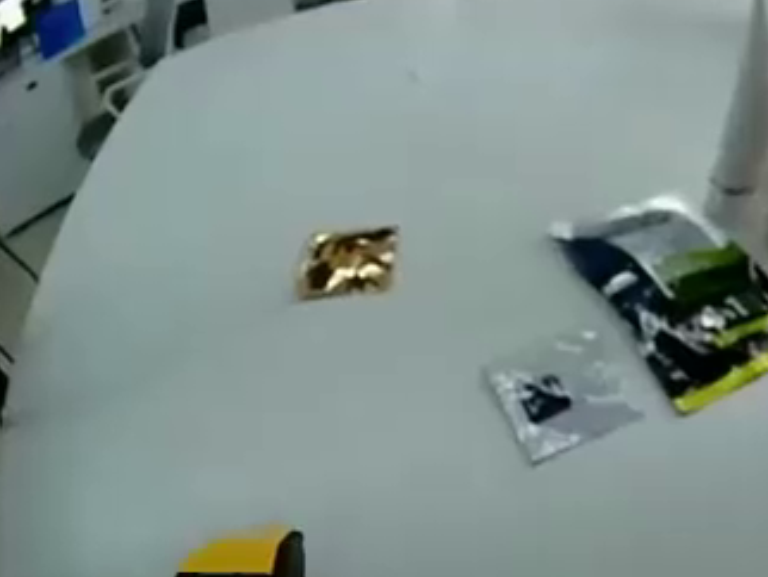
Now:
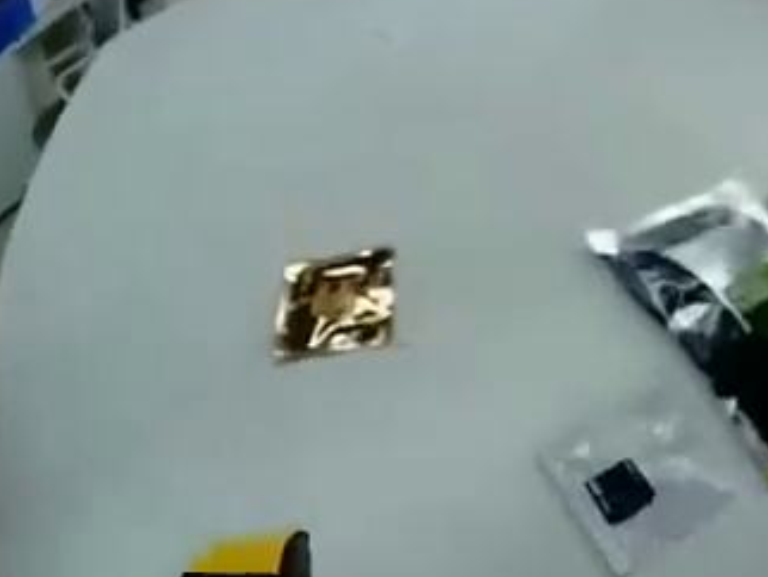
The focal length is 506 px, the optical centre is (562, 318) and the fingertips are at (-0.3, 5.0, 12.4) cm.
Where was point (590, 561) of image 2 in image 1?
[516, 452]
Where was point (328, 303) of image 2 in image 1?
[344, 261]
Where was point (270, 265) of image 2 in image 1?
[298, 235]
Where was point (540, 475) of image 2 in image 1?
[485, 388]
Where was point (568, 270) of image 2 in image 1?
[533, 249]
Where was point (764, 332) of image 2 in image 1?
[684, 299]
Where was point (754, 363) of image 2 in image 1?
[673, 320]
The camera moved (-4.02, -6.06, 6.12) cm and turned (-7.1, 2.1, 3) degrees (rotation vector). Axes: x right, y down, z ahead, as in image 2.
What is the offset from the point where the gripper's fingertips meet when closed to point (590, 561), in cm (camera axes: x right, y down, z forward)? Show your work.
In image 1: (516, 452)
Lens distortion: too large to triangulate
Depth by eye ≈ 18.2 cm
Right of the camera ≈ 1.1 cm
Down from the camera ≈ 9.5 cm
From the fingertips = (right, down, depth) − fingertips = (1.1, 9.5, 18.2) − (-0.3, 5.0, 12.4) = (1.4, 4.5, 5.8) cm
Is that point where the fingertips would close? no
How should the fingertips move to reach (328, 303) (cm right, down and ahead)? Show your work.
In image 1: (344, 261)
Lens distortion: large, but it has little effect on this depth
Corrected for the turn = (344, 261) rotated by (7.1, -2.1, -3) degrees = (312, 207)
Shift in y = 207 − 303 = -96 px
Pixels from centre = 207 − 318 = -111 px
Depth = (focal length × move down − pixels from centre × move ahead) / shift = (506 × (-6.06) − (-111) × 6.12) / (-96) = (-3066.36 − (-679.32)) / (-96) = -2387.04 / (-96) = 24.9 cm
Right of the camera ≈ -12.5 cm
Down from the camera ≈ -0.8 cm
From the fingertips = (right, down, depth) − fingertips = (-12.5, -0.8, 24.9) − (-0.3, 5.0, 12.4) = (-12.2, -5.8, 12.5) cm
Is that point where the fingertips would close? no
